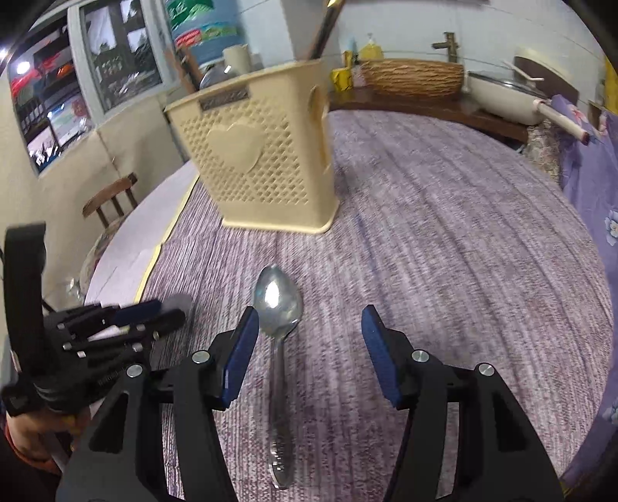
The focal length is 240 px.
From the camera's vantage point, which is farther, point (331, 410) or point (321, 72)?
point (321, 72)

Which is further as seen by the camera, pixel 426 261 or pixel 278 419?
pixel 426 261

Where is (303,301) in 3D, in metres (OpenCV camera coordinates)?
(-0.004, 0.040, 0.181)

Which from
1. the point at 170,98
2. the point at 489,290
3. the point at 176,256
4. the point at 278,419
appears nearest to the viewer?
the point at 278,419

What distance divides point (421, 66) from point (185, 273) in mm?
767

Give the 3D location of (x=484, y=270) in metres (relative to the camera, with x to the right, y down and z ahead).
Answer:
(0.151, 0.018, 0.163)

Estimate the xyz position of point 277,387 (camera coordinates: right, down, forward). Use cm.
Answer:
(-2.1, 9.0, 13.6)

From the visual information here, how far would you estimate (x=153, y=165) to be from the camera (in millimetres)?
813

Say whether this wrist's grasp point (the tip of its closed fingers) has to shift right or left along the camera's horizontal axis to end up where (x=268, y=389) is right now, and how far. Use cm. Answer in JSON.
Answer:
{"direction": "left", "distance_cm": 2.8}

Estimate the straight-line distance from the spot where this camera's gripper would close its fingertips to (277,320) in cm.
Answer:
4.1

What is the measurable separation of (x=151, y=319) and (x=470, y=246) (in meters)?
0.277

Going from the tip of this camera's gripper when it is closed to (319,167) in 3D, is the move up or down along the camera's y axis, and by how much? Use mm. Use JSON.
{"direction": "up", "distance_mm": 106}

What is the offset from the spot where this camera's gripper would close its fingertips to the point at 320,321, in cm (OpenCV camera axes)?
(0.7, 1.5, 3.7)

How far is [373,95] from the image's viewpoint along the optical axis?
69.6 centimetres

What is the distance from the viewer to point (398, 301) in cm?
16.5

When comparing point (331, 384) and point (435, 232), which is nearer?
point (331, 384)

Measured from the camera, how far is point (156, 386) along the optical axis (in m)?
0.062

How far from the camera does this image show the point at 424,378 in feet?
0.207

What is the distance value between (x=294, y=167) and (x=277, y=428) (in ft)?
0.626

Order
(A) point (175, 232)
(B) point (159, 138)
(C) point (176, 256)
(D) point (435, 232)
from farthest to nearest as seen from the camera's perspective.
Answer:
(B) point (159, 138)
(A) point (175, 232)
(C) point (176, 256)
(D) point (435, 232)

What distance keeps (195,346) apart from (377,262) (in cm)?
16.7

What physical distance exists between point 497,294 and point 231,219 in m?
0.278

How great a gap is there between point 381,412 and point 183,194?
41.4cm

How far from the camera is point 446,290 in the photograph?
161 mm

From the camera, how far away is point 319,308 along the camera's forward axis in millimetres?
174

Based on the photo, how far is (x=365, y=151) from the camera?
35.0cm

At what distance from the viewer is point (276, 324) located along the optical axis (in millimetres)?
161
